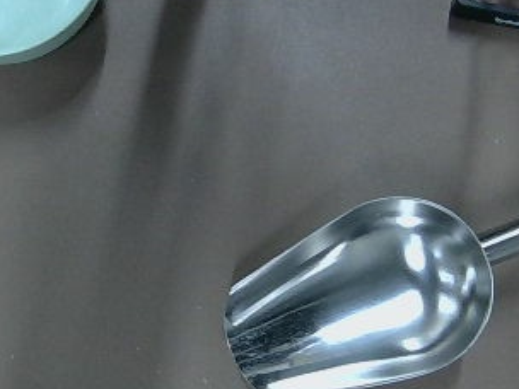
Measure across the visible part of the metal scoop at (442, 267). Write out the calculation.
Actual size ≈ 8.4 cm
Edge pixels: (428, 200), (461, 356)
Apparent size = √((461 - 428)² + (356 - 200)²) = 159 px
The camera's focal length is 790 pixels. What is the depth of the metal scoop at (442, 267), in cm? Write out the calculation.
Depth = focal length × actual size / apparent size = 790 × 8.4 / 159 = 41.7 cm
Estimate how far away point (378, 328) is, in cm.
43.8
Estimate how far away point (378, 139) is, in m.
0.48
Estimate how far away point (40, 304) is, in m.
0.47
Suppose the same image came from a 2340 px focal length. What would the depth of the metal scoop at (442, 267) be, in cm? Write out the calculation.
Depth = focal length × actual size / apparent size = 2340 × 8.4 / 159 = 123.6 cm
